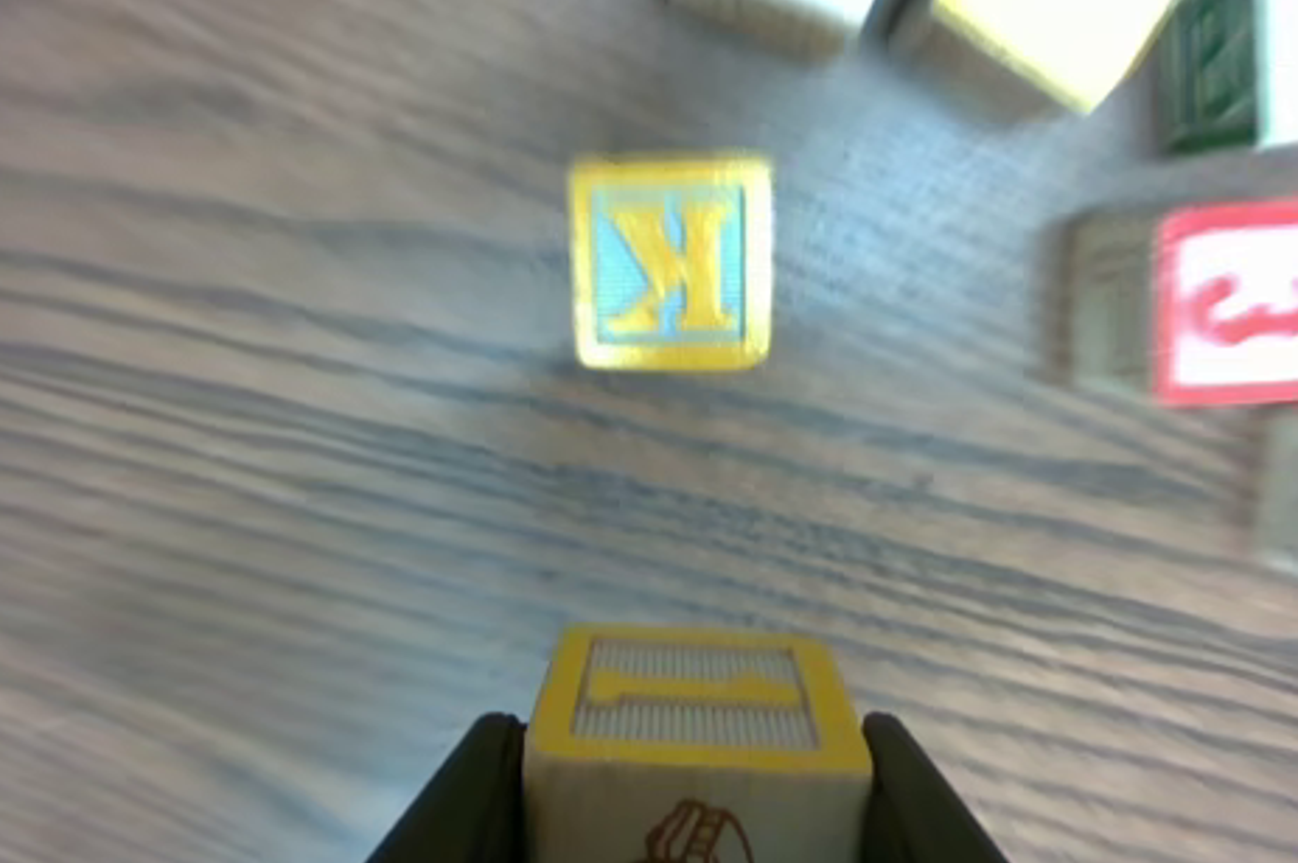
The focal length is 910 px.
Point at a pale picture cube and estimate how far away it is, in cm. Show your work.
Position in the image: (1229, 290)
Opposite edges: (1221, 207), (1230, 405)
Apparent size = sqrt((1230 - 1221)^2 + (405 - 207)^2) = 198 px
Actual size ≈ 3.0 cm
Distance = focal length * actual size / apparent size = 910 * 3.0 / 198 = 13.8 cm
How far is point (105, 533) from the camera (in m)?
0.176
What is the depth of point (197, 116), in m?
0.161
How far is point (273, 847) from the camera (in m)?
0.190
